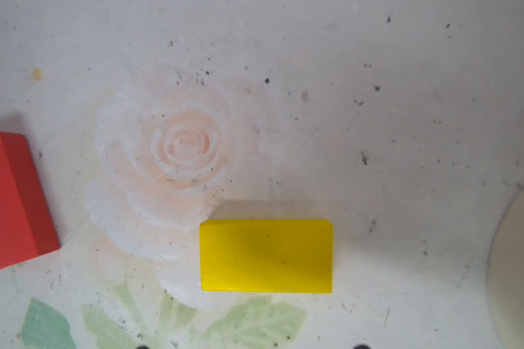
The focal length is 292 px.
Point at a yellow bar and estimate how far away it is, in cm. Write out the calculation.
Location: (266, 255)
Opposite edges: (200, 256), (332, 256)
Apparent size = 332 - 200 = 132 px
True size ≈ 6.0 cm
Depth = focal length × true size / apparent size = 292 × 6.0 / 132 = 13.3 cm
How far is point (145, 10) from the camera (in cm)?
14.4
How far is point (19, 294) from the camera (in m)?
0.16
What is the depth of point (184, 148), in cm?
14.8
